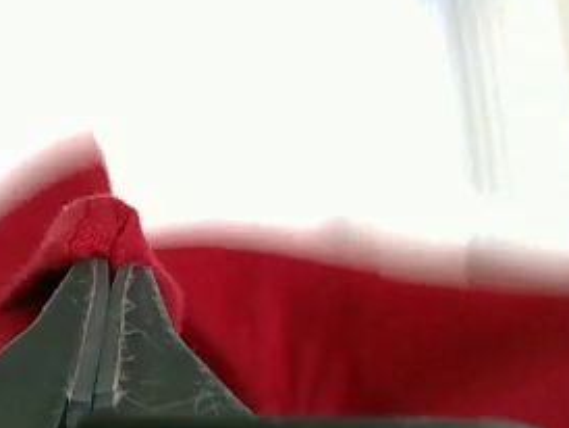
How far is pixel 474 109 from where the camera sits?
850 millimetres

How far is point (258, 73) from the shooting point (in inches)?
25.50

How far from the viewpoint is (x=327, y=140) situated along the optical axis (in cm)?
69.4

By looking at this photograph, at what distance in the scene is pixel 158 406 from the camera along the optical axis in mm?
81

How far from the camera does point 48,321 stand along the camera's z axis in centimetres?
10.7

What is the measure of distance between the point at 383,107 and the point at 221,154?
0.678 feet

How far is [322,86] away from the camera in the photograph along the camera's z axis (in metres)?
0.707

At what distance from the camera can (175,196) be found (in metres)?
0.551

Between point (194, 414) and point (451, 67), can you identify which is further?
point (451, 67)

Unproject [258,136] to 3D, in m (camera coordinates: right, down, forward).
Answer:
(-0.021, -0.060, 0.631)

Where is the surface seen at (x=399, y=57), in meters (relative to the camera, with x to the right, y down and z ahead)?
(0.103, -0.145, 0.775)

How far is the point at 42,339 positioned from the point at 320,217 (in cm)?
56.7

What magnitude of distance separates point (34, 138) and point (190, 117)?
0.135 meters

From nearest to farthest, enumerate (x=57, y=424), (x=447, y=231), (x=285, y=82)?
(x=57, y=424) < (x=285, y=82) < (x=447, y=231)

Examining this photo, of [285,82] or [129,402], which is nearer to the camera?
[129,402]

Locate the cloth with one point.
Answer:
(370, 339)

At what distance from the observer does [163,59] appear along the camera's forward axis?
1.878ft
